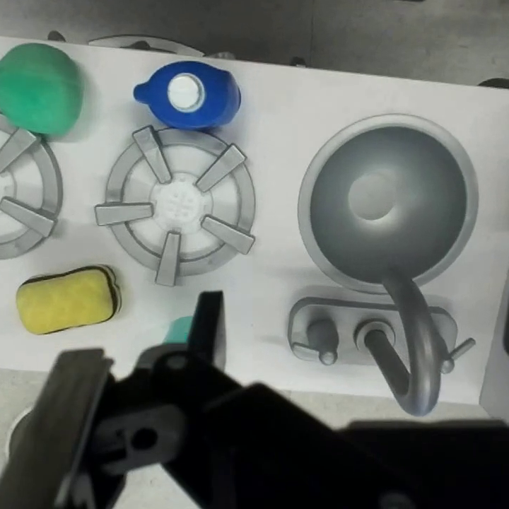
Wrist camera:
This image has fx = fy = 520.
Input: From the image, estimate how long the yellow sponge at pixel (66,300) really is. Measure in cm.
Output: It measures roughly 8.8 cm.
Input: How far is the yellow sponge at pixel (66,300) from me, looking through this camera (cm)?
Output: It's about 46.3 cm away.
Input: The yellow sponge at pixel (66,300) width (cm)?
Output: I'd say 5.0 cm.
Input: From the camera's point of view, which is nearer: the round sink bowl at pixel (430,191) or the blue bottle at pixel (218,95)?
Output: The blue bottle, it seems.
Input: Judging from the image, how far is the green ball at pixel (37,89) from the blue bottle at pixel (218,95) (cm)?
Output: That's roughly 14.9 cm.
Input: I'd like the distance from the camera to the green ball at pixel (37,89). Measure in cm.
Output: It's about 41.4 cm away.
